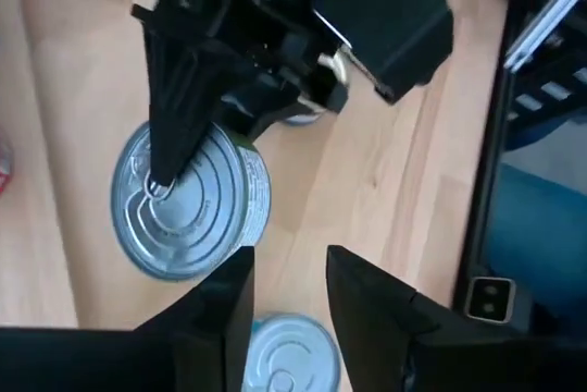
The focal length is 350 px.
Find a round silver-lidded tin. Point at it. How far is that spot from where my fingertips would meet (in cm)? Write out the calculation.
Where the fingertips would meet: pixel (281, 261), depth ≈ 11.0 cm
Round silver-lidded tin: pixel (184, 223), depth ≈ 17.4 cm
Forward = object depth - fingertip depth = 17.4 - 11.0 = 6.4 cm
Right of the fingertips ≈ -4.2 cm
Down from the fingertips ≈ -0.7 cm
Straight-line distance = √(forward² + right² + down²) = √(6.4² + (-4.2)² + (-0.7)²) = 7.7 cm
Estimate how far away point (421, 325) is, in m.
0.060
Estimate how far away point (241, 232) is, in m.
0.161
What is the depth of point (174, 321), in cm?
6.0
